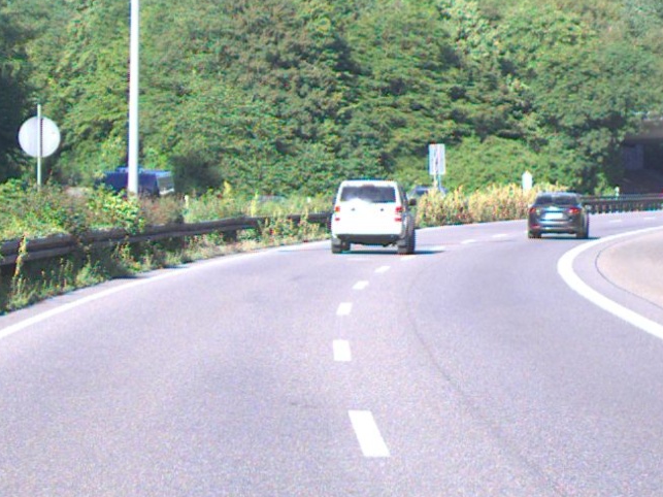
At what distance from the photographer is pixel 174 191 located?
70420 mm

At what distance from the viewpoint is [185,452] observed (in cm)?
2053

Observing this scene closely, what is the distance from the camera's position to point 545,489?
1863 centimetres

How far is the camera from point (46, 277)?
49353 millimetres

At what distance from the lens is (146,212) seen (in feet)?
214

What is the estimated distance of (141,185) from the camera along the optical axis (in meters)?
67.6
